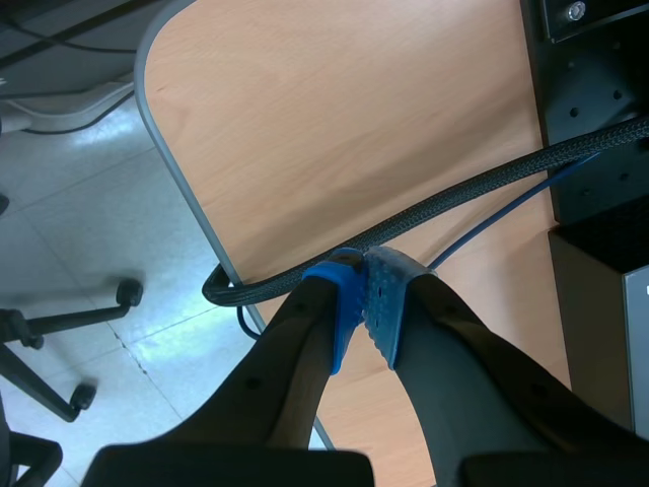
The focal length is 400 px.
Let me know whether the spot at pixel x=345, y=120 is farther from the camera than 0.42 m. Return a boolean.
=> False
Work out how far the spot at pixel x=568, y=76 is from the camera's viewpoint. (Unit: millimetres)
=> Roughly 256 mm from the viewpoint.
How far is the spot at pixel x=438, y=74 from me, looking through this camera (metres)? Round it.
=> Maybe 0.25 m.
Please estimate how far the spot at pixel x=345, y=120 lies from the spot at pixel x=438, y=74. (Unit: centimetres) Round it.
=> About 7 cm.
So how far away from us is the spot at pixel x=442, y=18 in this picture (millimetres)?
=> Roughly 242 mm from the viewpoint.
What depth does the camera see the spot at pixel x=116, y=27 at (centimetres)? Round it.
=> 46 cm from the camera.
